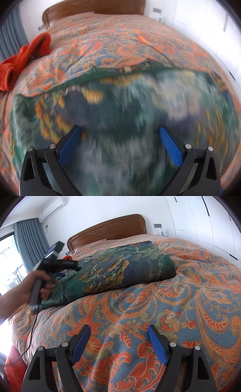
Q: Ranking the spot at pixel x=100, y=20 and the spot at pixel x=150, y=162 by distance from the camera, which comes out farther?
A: spot at pixel x=100, y=20
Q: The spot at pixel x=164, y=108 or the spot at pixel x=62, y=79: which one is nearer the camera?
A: spot at pixel x=164, y=108
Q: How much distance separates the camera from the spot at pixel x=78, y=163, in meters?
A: 0.077
